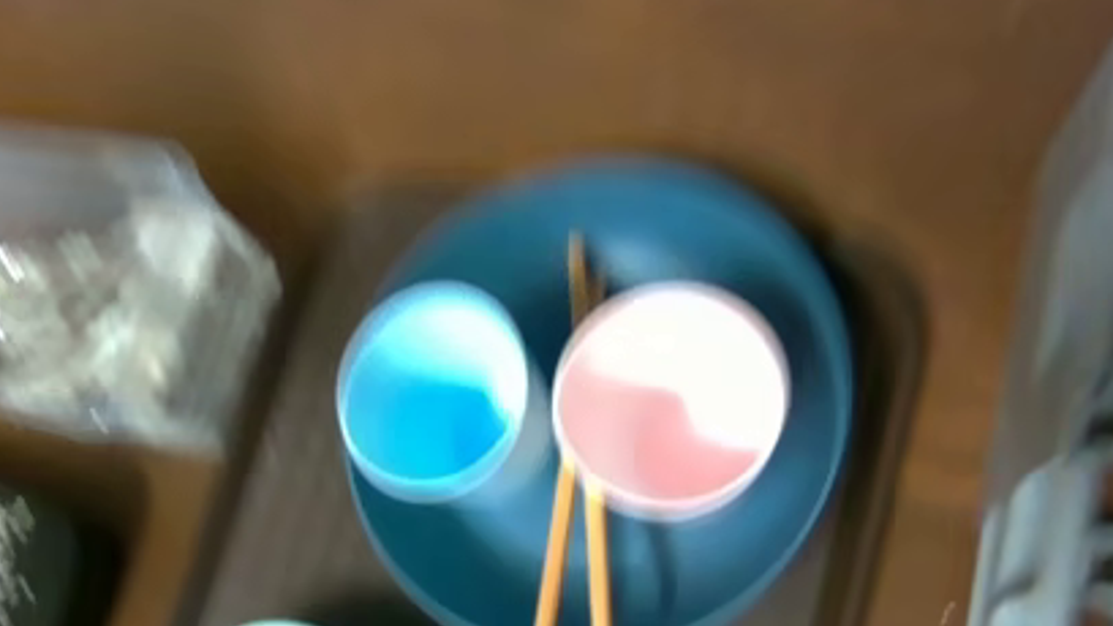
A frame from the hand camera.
Prompt: the light-blue cup at x=444, y=401 how wide
Answer in millimeters. Number only.
Response: 78

Prompt: camera to the light-blue cup at x=444, y=401 distance pls
Answer in millimeters. Number only.
Response: 345

Prompt: In three-dimensional space, how far apart are the light-blue cup at x=444, y=401 and the chopstick at x=597, y=540? Answer in millimeters. Number only.
Response: 80

